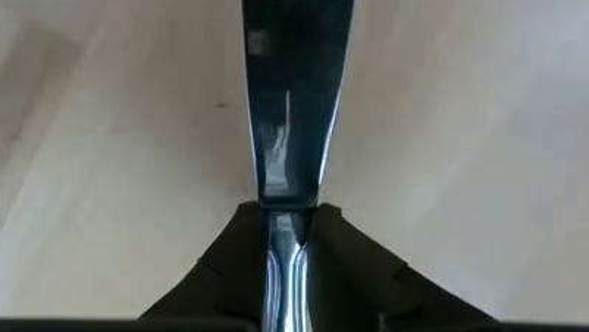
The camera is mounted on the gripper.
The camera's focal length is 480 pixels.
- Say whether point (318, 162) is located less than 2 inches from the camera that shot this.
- no
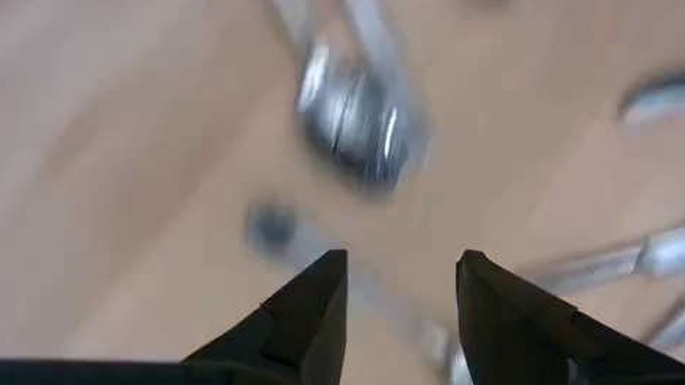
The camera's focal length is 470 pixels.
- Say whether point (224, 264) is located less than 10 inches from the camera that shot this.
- yes
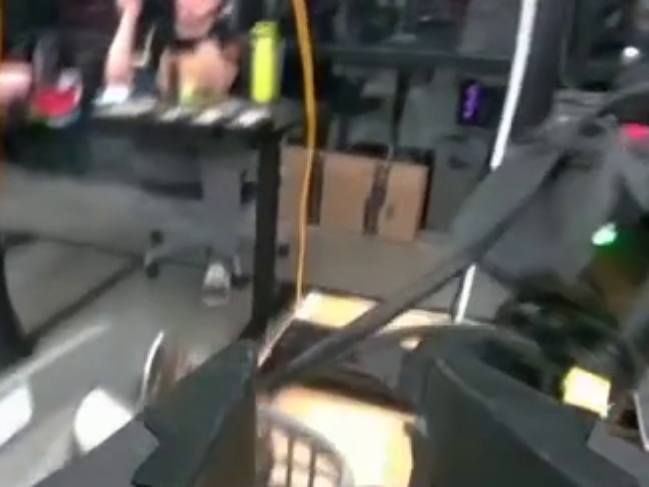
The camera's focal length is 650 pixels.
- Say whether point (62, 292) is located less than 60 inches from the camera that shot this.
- no
